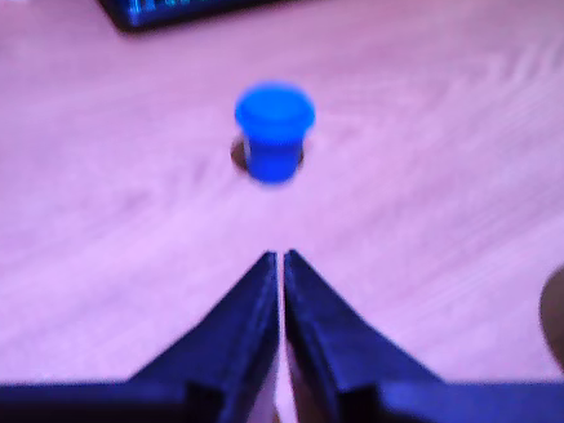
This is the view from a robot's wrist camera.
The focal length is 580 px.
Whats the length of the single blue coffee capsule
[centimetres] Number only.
4.8
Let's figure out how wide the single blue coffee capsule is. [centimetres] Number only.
2.8
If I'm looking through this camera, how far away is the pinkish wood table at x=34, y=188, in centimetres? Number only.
27.6
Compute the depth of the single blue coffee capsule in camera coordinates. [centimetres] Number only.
25.2
